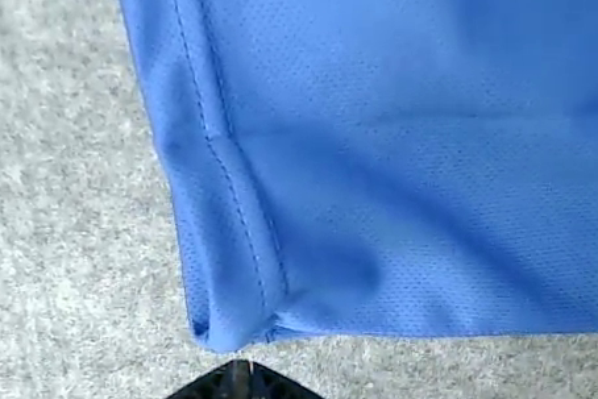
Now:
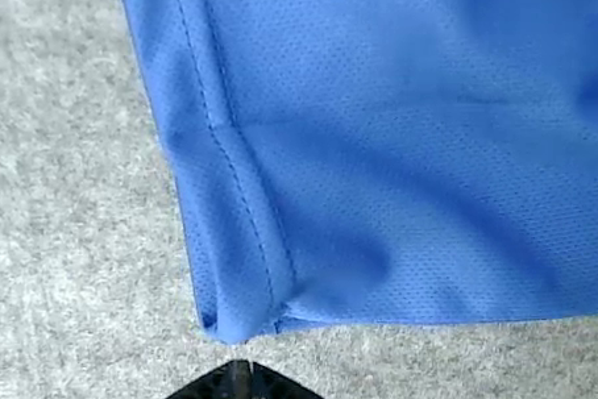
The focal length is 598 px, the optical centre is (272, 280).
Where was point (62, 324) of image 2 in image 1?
[65, 332]
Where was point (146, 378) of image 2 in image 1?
[149, 386]
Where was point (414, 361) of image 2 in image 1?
[414, 369]
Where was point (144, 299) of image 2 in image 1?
[146, 307]
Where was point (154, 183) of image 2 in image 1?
[157, 193]
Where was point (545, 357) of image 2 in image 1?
[545, 365]
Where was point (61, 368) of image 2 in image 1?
[64, 375]
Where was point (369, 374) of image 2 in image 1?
[370, 382]
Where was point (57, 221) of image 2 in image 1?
[61, 231]
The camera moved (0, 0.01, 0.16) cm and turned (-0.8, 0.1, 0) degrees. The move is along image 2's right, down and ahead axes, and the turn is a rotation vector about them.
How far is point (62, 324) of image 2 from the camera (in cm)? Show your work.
In image 1: (65, 332)
Lens distortion: small
With the camera's turn undone = (65, 332) rotated by (0.8, -0.1, 0) degrees = (64, 324)
Disparity in x = 64 - 62 = 2 px, too small to triangulate
Depth ≈ 18.0 cm
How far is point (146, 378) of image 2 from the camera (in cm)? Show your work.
In image 1: (149, 386)
Lens distortion: small
With the camera's turn undone = (149, 386) rotated by (0.8, -0.1, 0) degrees = (148, 377)
Disparity in x = 148 - 146 = 2 px, too small to triangulate
Depth ≈ 18.6 cm
